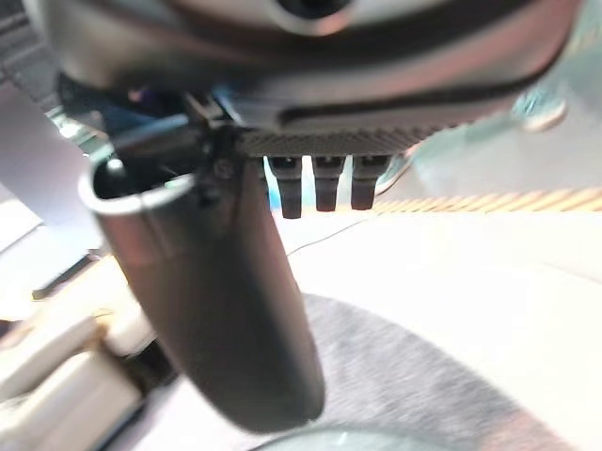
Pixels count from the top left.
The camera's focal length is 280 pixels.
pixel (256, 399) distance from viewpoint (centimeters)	8.1
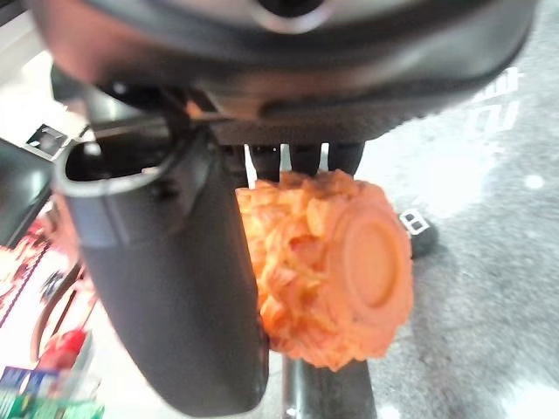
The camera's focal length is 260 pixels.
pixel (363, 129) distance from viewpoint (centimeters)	6.6
